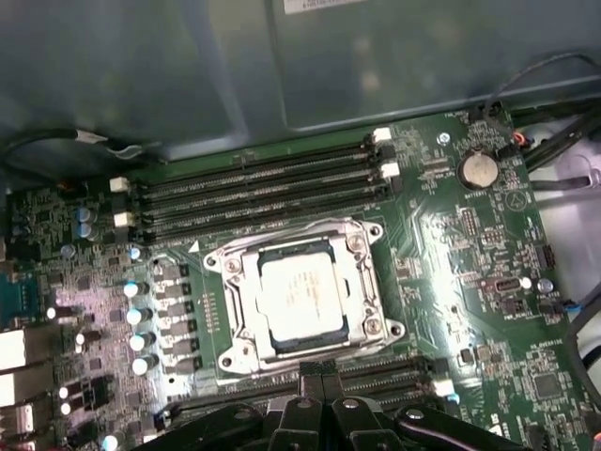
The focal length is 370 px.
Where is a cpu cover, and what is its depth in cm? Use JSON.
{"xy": [349, 258], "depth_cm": 20.4}
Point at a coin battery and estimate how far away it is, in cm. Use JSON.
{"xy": [480, 168], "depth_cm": 21.1}
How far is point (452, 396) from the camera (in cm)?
18.6
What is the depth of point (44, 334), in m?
0.19
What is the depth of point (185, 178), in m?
0.22
